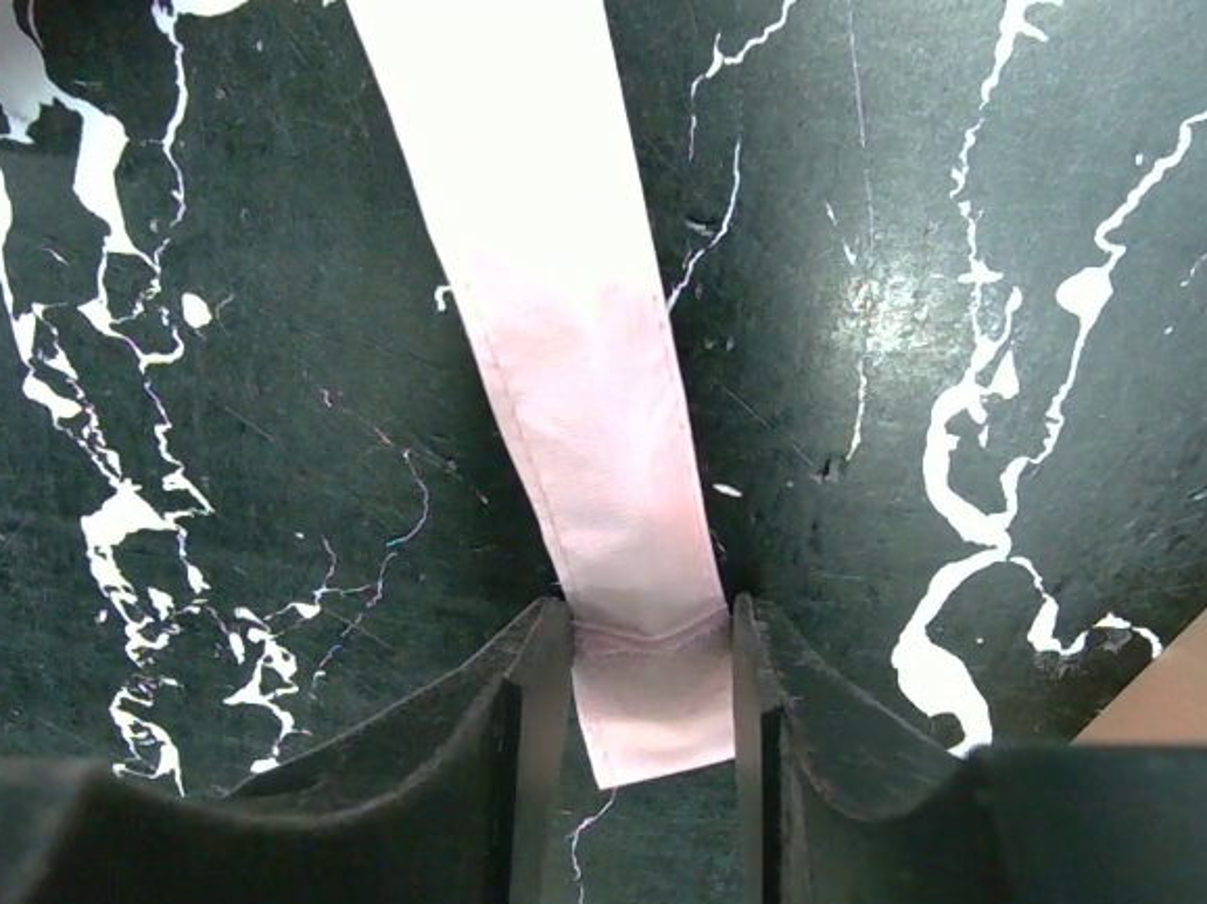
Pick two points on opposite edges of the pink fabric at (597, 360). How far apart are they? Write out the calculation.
Actual size ≈ 2.8 cm
Endpoints: (489, 395), (672, 337)
Apparent size = √((672 − 489)² + (395 − 337)²) = 192 px
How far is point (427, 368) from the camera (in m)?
0.130
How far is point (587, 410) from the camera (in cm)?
13.1
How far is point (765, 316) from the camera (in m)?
0.126
